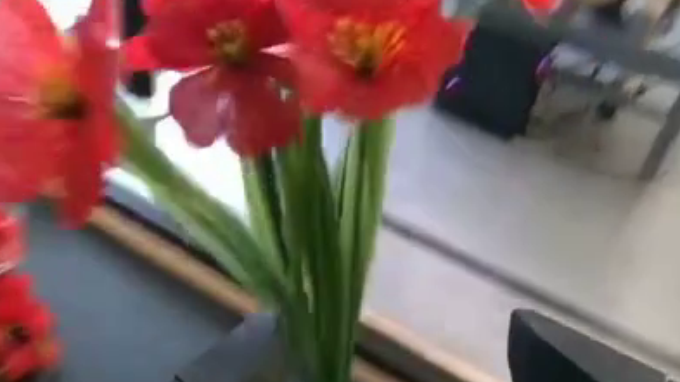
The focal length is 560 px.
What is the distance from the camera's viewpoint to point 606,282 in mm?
1988

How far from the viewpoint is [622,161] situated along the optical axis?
2.871 m

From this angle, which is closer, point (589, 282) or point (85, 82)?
point (85, 82)

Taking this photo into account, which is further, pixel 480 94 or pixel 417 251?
pixel 480 94

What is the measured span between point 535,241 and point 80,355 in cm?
201.7

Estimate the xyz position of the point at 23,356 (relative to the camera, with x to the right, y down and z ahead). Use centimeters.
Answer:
(-17.6, 9.3, 31.3)

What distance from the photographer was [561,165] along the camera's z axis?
2.727m

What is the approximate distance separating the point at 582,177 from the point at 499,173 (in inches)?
17.40

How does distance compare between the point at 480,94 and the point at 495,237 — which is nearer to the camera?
the point at 495,237

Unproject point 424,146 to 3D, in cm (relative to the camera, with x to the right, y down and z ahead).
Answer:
(40.8, -21.0, 269.6)

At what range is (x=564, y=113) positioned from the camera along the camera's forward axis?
316.2cm

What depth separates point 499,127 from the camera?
2848 millimetres

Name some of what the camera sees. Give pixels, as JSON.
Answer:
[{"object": "stems", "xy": [320, 256]}]

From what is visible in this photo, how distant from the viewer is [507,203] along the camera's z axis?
235.0 cm

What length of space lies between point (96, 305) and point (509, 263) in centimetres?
179.7

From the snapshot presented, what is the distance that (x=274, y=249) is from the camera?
0.538ft

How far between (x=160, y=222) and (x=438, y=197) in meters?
1.941

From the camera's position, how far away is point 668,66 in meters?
2.607
